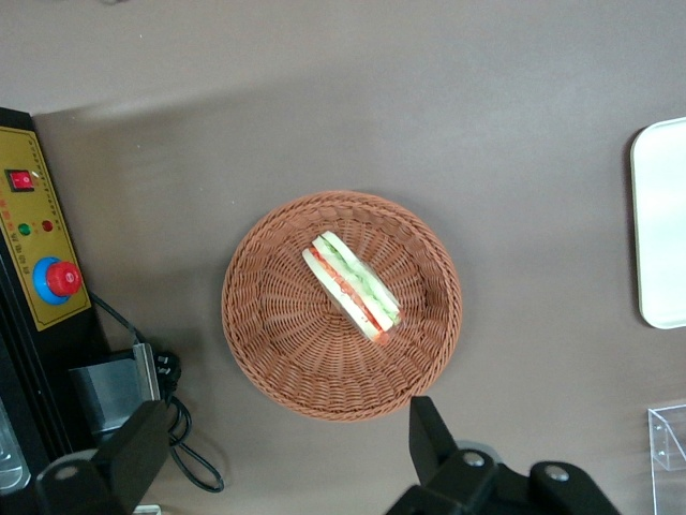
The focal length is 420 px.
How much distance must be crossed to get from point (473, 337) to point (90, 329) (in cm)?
51.8

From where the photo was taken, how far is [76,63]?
511mm

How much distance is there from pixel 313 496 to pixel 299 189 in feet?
1.484

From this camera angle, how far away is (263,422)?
59.9cm

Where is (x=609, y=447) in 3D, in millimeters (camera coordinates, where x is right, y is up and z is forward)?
(377, -265, 591)

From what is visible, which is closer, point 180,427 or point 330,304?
point 330,304

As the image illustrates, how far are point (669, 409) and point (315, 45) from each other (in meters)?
0.679

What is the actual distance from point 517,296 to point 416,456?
464 mm

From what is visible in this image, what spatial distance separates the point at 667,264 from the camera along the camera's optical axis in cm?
53.4

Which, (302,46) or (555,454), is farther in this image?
(555,454)

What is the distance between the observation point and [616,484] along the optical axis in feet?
1.976

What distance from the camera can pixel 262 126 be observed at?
519 millimetres

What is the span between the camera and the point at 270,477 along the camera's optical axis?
617 millimetres

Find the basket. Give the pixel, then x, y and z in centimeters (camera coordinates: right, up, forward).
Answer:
[278, 323], at (-9.1, -8.1, 55.6)

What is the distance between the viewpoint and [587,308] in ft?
1.811

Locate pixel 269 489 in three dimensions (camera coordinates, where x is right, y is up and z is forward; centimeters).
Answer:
(-11.5, -34.0, 62.1)

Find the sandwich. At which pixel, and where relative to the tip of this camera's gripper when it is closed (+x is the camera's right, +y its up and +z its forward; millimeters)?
[352, 287], offset (19, 26, 297)

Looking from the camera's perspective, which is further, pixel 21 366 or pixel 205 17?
pixel 205 17

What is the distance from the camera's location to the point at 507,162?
518mm

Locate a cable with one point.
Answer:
(188, 452)
